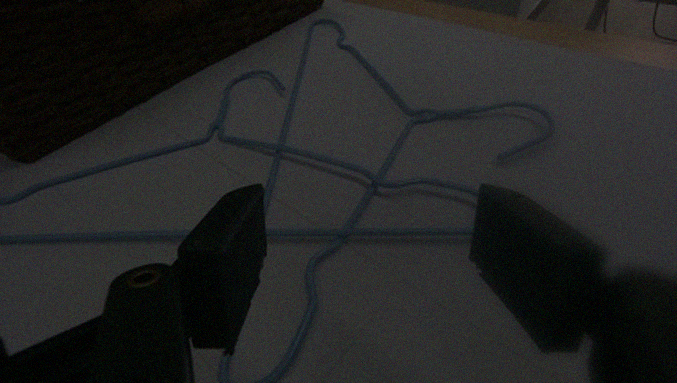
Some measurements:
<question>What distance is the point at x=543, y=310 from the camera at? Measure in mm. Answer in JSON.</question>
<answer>{"estimate_mm": 73}</answer>
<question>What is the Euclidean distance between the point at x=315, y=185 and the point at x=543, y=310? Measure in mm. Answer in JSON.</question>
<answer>{"estimate_mm": 176}</answer>
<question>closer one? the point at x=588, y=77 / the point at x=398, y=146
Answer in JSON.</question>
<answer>{"estimate": "point at x=398, y=146"}</answer>
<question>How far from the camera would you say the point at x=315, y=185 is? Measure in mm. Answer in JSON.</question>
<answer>{"estimate_mm": 237}</answer>
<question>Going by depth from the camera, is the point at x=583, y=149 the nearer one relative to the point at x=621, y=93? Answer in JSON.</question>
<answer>{"estimate": true}</answer>
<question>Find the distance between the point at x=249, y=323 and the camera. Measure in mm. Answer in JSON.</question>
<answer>{"estimate_mm": 175}</answer>
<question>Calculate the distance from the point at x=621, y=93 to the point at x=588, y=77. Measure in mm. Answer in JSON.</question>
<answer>{"estimate_mm": 29}</answer>
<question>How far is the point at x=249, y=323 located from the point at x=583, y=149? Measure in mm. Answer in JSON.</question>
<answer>{"estimate_mm": 242}</answer>
